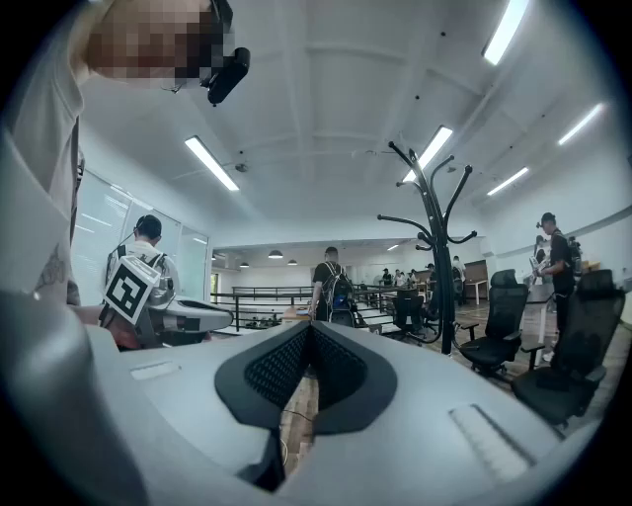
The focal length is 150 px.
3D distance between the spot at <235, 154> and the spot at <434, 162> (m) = 4.01
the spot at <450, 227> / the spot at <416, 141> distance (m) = 2.49
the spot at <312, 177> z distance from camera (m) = 3.24
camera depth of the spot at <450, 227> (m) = 3.14
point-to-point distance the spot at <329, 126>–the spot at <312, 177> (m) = 1.26
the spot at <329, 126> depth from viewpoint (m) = 2.09
